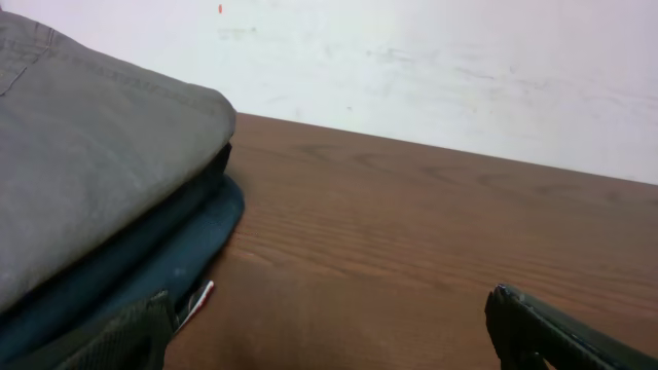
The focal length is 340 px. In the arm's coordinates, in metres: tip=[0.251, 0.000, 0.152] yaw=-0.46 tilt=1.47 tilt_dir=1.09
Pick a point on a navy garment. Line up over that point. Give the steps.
Navy garment: pixel (67, 299)
Going straight down, the gripper lands: below the image
Error right in the image ≈ -0.116 m
Error up in the image ≈ 0.044 m
Image right, in the arm's axes = (cos(yaw), sin(yaw)) = (cos(-0.46), sin(-0.46)) = (0.896, -0.444)
Image up, in the arm's axes = (-sin(yaw), cos(yaw)) = (0.444, 0.896)
Move = error right × image right + error up × image up = -0.116 × (0.896, -0.444) + 0.044 × (0.444, 0.896) = (-0.084, 0.091) m
Target = tip + move = (0.251, 0.000) + (-0.084, 0.091) = (0.167, 0.091) m
Length of the move = √((-0.084)² + 0.091²) = 0.124 m
Lined up before the move (within 0.02 m)? 0.124 ≥ 0.02, so no
